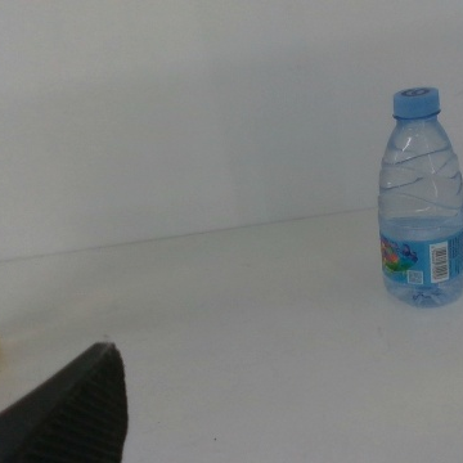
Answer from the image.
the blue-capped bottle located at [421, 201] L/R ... right
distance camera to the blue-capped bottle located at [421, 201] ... 41.3 cm
